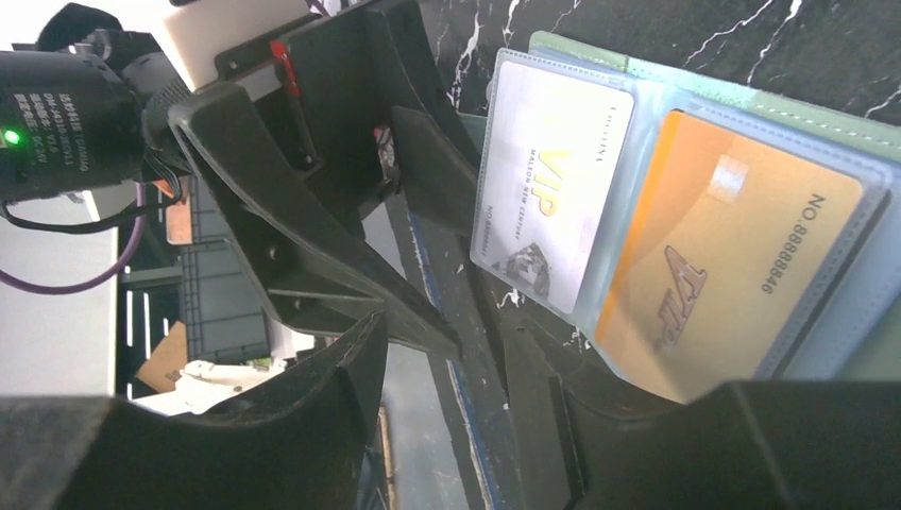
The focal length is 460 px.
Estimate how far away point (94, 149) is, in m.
0.180
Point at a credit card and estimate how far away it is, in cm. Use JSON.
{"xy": [746, 209], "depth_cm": 11.1}
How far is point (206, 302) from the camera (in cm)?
221.0
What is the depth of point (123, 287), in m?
2.465
